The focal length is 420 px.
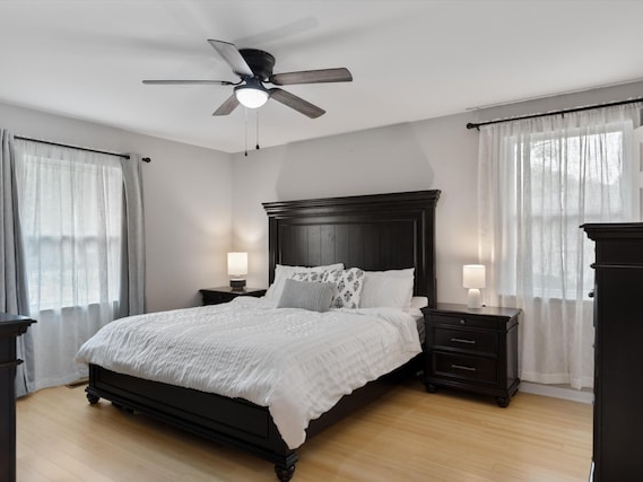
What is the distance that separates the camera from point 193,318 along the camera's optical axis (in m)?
3.45

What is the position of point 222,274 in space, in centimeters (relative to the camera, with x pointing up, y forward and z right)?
(-47, 570, -137)

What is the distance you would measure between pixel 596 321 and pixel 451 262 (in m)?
2.59

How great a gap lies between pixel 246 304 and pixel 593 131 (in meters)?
3.45

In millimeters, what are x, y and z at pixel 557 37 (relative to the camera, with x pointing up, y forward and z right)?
(1254, 2605, 1454)

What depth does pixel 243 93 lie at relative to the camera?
269 centimetres

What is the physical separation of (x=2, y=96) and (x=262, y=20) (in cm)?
264

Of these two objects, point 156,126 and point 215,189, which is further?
point 215,189

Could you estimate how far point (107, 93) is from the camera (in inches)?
134

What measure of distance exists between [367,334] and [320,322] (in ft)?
1.31

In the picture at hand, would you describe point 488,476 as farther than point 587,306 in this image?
No

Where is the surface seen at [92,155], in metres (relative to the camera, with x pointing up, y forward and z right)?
(0.88, 4.20, -2.35)

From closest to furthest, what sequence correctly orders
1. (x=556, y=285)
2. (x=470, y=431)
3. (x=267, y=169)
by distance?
(x=470, y=431) → (x=556, y=285) → (x=267, y=169)

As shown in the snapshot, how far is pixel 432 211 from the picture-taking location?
4.19 meters

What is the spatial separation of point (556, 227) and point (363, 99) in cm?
199

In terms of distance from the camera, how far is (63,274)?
398 cm

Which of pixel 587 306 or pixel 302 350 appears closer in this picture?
pixel 302 350

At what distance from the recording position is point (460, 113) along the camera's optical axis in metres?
4.11

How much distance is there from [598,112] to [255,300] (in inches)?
138

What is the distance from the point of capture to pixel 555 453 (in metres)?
2.67

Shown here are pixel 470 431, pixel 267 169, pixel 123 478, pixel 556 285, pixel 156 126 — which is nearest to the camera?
pixel 123 478

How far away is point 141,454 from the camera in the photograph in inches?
103

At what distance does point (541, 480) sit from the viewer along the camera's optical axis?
7.73 feet
